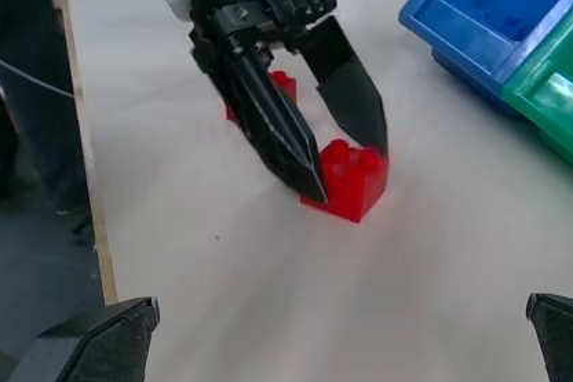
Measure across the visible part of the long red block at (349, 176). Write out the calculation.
True span ≈ 3.2 cm
Opposite edges: (336, 215), (359, 149)
Span in the image = √((359 − 336)² + (215 − 149)²) = 70 px
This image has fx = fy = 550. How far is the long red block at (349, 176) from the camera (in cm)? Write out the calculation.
Depth = focal length × true span / span in the image = 550 × 3.2 / 70 = 25.1 cm
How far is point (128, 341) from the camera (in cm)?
8.8
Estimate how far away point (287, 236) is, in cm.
24.1
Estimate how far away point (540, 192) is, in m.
0.27
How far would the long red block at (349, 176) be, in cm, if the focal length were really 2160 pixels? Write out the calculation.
Depth = focal length × true span / span in the image = 2160 × 3.2 / 70 = 98.7 cm
